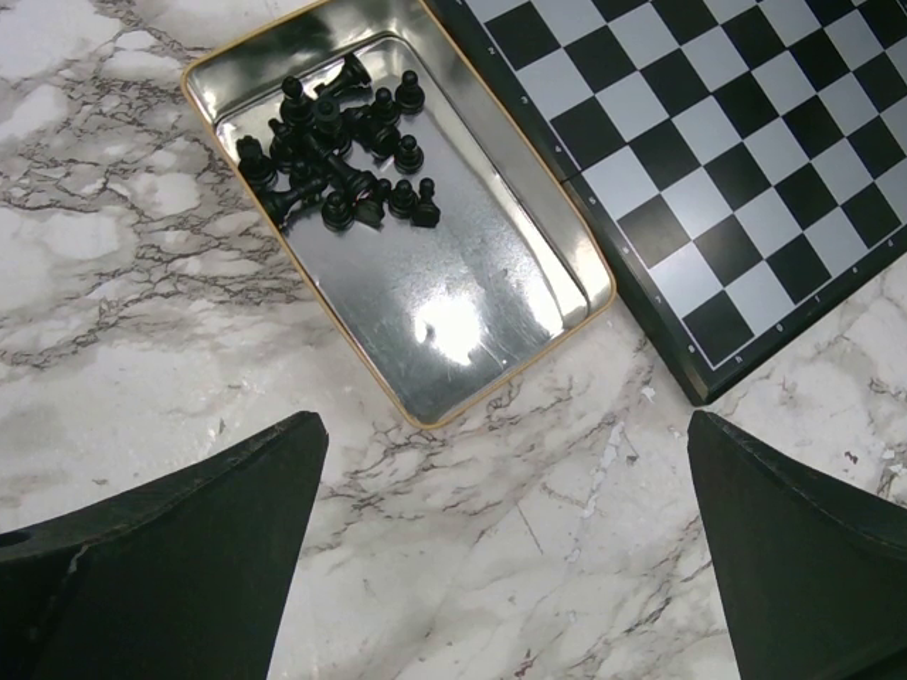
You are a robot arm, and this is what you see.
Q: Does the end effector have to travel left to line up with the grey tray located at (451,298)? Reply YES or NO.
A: YES
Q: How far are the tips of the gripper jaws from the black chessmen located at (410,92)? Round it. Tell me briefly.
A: 24cm from the fingertips.
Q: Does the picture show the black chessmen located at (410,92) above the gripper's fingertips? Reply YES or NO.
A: YES.
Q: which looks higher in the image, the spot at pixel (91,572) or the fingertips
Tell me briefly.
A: In the image, the fingertips appear higher than the spot at pixel (91,572).
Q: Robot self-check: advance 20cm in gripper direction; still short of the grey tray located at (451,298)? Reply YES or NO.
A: NO
